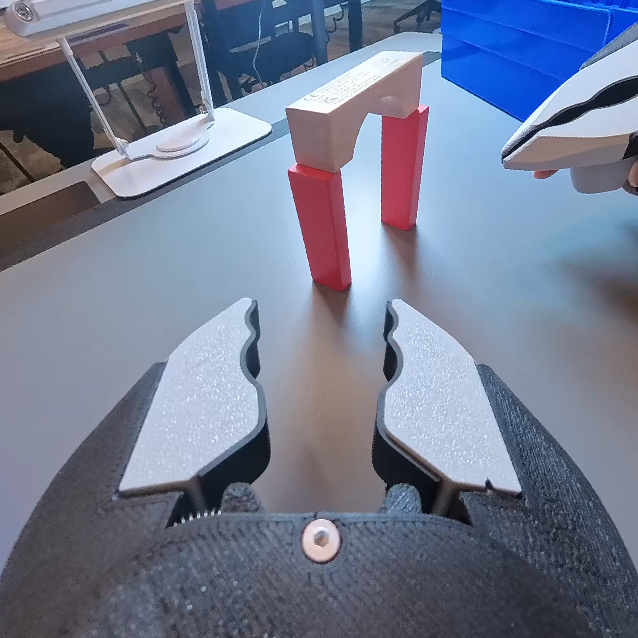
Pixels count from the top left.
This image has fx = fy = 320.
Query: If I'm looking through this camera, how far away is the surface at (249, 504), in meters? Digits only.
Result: 0.057
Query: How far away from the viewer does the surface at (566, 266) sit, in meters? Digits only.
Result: 0.228
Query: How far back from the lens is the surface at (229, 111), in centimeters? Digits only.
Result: 51.1
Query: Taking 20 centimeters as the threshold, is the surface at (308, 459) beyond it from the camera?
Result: No.
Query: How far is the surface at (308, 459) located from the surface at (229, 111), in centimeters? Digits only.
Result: 54.6
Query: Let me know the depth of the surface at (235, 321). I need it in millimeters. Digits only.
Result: 110
